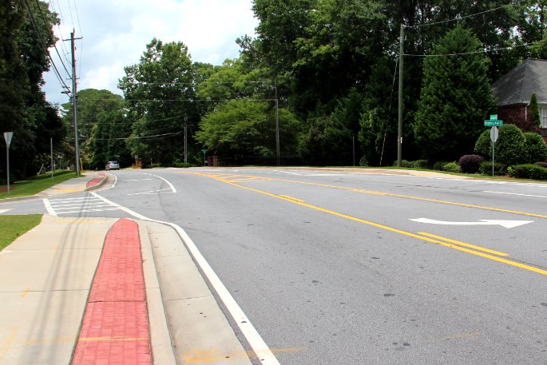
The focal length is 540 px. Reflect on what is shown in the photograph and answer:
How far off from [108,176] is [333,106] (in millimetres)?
23695

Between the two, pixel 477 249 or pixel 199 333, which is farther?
pixel 477 249

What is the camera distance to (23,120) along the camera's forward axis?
36794mm

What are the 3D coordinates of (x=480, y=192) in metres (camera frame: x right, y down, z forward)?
(7.12, 0.33, 18.38)

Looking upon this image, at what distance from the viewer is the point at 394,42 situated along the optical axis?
47125 millimetres

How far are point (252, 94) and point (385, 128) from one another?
110ft

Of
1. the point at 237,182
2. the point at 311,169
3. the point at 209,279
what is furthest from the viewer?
the point at 311,169

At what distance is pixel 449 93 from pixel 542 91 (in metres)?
9.48

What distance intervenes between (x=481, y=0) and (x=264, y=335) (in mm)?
43024

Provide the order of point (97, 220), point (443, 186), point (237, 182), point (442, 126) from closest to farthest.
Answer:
1. point (97, 220)
2. point (443, 186)
3. point (237, 182)
4. point (442, 126)

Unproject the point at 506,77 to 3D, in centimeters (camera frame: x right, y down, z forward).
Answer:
(1942, -872, 4437)

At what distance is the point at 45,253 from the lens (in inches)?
346

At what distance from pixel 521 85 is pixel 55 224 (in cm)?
3855

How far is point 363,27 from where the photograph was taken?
45.7 m

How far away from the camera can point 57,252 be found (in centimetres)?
889

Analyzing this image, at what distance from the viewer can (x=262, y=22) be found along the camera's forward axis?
59313mm

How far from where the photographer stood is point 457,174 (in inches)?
1297

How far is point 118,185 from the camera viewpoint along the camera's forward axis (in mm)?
31234

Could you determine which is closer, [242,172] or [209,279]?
[209,279]

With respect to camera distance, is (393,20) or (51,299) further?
(393,20)

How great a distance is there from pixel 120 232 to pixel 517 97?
123 ft

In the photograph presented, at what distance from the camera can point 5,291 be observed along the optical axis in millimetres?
6442

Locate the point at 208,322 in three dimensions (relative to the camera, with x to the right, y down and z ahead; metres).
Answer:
(-0.66, 1.43, 5.63)
